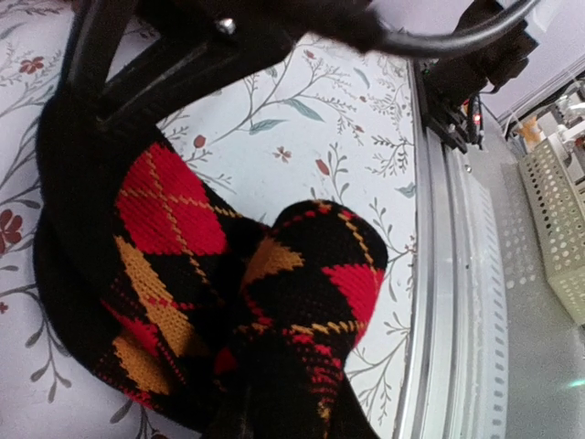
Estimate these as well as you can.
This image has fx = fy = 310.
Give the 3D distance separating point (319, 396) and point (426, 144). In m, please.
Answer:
approximately 0.259 m
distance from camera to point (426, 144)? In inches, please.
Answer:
approximately 10.4 in
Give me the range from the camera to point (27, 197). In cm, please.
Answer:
approximately 8.6 cm
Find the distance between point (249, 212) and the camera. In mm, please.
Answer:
approximately 134 mm
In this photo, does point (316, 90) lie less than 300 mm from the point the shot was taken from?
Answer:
yes
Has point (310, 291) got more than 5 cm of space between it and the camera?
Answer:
yes
